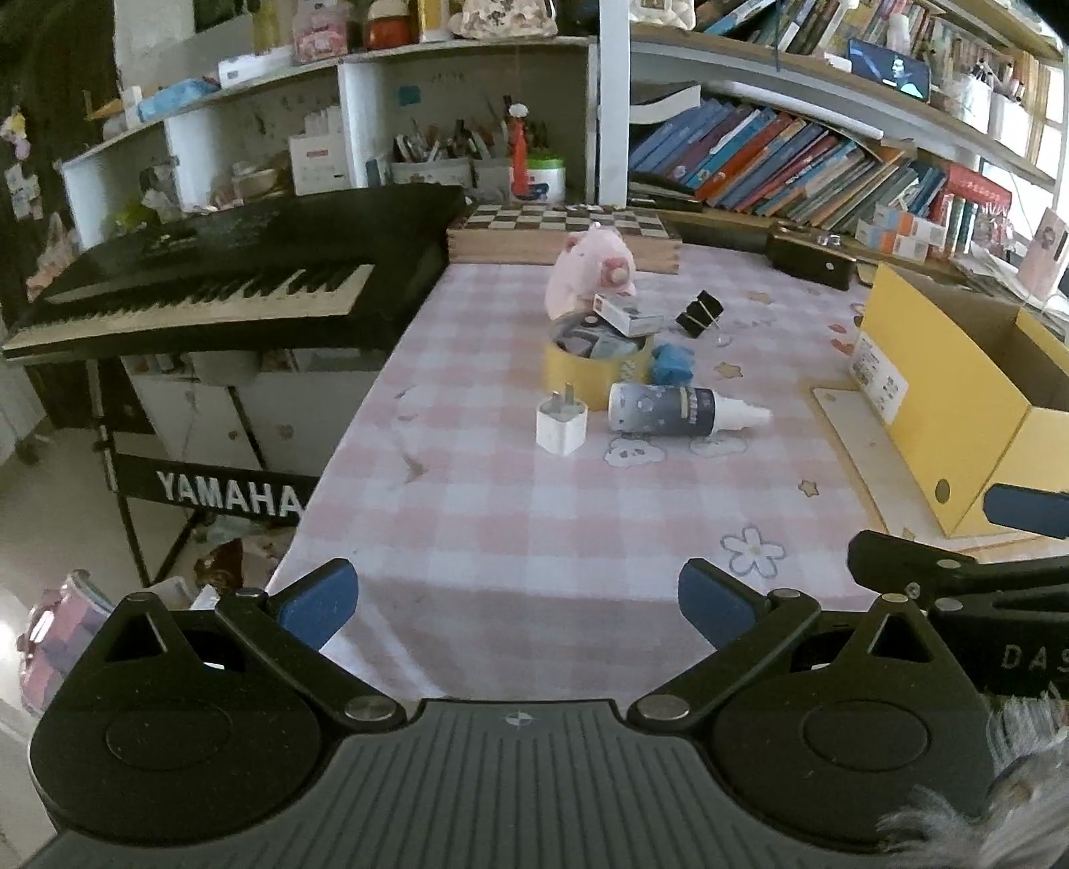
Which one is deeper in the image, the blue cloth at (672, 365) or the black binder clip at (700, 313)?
the black binder clip
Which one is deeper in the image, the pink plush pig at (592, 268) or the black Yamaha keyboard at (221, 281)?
the black Yamaha keyboard
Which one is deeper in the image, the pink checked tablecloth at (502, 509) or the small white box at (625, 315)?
the small white box
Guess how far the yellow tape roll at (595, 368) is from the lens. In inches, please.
13.4 inches
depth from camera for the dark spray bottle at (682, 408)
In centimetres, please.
31.8 centimetres
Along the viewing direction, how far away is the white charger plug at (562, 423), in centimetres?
31.1 centimetres
